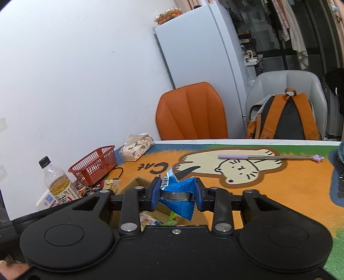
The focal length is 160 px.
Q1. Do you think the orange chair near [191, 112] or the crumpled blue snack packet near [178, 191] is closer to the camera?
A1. the crumpled blue snack packet

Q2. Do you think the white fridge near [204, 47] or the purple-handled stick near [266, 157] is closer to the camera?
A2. the purple-handled stick

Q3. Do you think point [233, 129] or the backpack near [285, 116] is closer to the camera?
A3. the backpack near [285, 116]

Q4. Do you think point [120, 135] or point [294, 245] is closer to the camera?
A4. point [294, 245]

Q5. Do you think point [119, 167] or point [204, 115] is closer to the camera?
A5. point [119, 167]

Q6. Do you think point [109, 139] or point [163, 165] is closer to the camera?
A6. point [163, 165]

